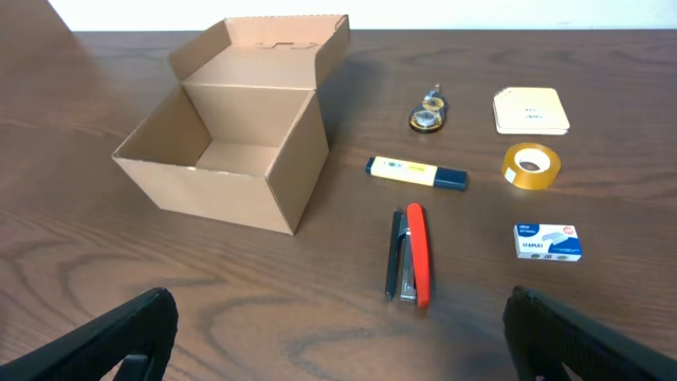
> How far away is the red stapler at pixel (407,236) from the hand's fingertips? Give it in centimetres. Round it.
26 cm.
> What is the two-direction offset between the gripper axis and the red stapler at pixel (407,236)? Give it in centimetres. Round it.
7 cm right; 11 cm down.
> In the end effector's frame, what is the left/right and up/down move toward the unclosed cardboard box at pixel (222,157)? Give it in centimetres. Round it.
16 cm left; 9 cm down.
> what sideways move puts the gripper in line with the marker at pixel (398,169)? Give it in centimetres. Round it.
7 cm right.
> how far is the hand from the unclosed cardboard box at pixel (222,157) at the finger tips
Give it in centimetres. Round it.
43 cm.
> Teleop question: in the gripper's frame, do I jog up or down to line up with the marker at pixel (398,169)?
Down.
